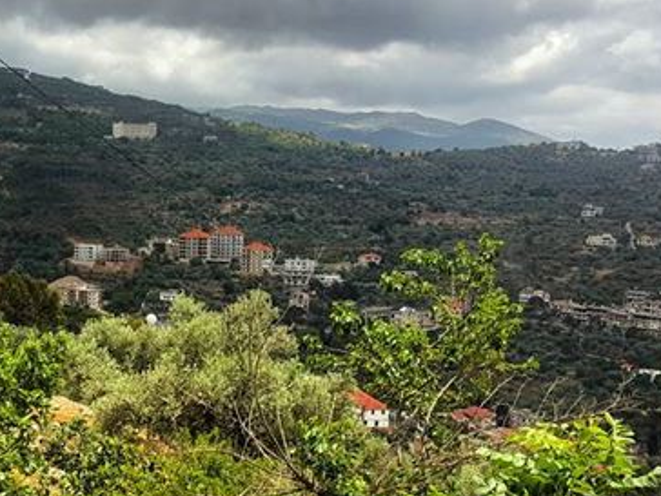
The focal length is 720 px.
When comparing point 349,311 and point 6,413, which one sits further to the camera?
point 349,311

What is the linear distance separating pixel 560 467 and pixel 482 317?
6.24 m

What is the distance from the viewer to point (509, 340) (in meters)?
10.8

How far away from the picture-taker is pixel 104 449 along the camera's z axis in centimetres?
1291

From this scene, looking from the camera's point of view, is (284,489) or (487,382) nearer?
(284,489)

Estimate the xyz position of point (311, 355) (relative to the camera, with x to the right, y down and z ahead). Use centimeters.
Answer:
(-32, 163, 1100)

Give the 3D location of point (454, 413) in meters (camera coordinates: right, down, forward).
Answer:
(1.70, 2.35, 10.61)

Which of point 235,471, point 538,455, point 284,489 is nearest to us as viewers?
point 538,455

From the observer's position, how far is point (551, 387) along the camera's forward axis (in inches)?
304

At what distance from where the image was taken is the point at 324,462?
24.7 ft

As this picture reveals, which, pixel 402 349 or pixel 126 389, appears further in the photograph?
pixel 126 389

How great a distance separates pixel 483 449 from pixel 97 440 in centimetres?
970

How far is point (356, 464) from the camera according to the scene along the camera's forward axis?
26.7 ft

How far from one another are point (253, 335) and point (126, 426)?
16.5 meters

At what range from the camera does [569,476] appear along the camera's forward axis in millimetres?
4467

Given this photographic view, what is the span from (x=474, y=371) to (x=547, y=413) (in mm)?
2550

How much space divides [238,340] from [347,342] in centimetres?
172

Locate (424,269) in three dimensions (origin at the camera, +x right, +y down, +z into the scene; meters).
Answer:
(1.52, 0.40, 12.86)

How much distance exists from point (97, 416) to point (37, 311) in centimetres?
2701

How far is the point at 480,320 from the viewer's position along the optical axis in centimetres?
1068

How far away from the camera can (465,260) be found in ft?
37.0

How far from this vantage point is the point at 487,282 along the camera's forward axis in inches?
454

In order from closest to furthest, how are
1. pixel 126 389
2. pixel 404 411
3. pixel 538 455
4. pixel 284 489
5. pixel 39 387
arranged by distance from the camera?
1. pixel 538 455
2. pixel 284 489
3. pixel 39 387
4. pixel 404 411
5. pixel 126 389
